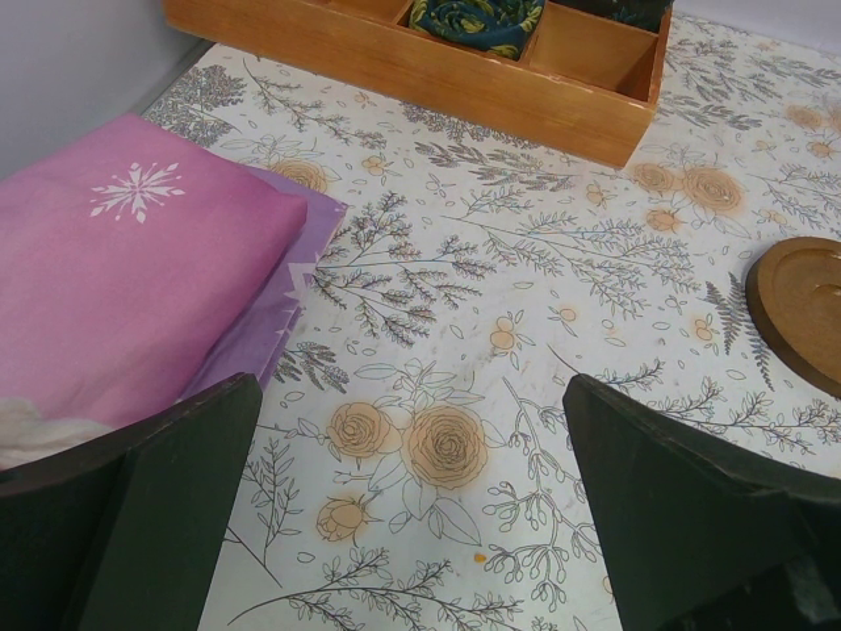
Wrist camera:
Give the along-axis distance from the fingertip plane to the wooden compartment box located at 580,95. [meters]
0.227 m
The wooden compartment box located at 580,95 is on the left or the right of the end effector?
Right
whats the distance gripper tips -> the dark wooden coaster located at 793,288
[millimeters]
269 mm
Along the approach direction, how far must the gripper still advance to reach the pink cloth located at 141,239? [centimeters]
8.5 cm
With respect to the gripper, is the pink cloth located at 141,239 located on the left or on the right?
Left
